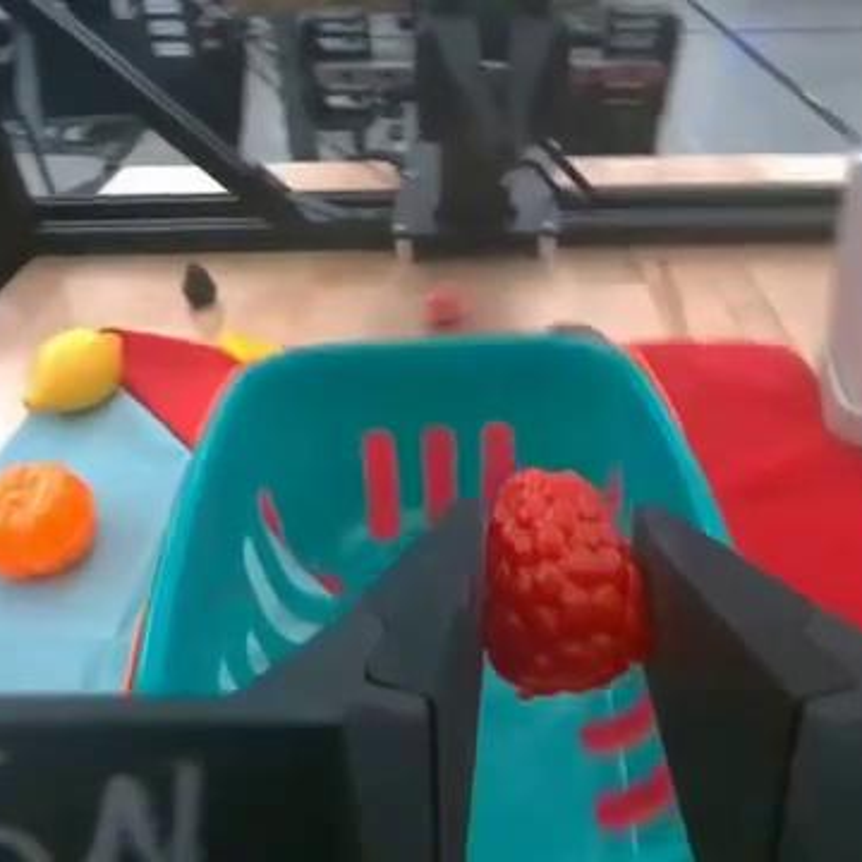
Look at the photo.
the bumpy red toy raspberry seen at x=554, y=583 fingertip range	0.011 m
